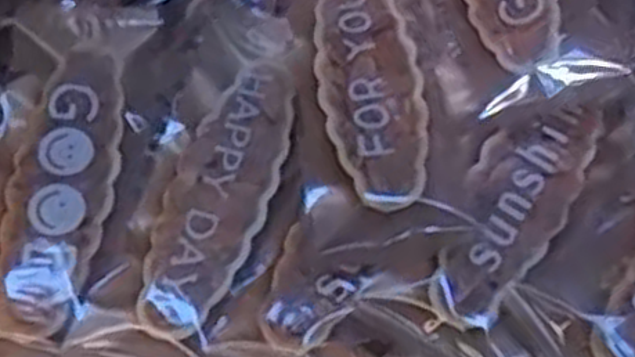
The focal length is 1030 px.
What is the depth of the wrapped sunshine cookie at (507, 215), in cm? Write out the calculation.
Endpoints: (574, 104), (468, 327)
True span ≈ 7.8 cm
Apparent span = √((574 − 468)² + (327 − 104)²) = 247 px
Depth = focal length × true span ÷ apparent span = 1030 × 7.8 ÷ 247 = 32.5 cm
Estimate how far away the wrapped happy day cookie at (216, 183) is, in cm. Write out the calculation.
Endpoints: (272, 62), (168, 335)
True span ≈ 9.5 cm
Apparent span = √((272 − 168)² + (335 − 62)²) = 292 px
Depth = focal length × true span ÷ apparent span = 1030 × 9.5 ÷ 292 = 33.5 cm
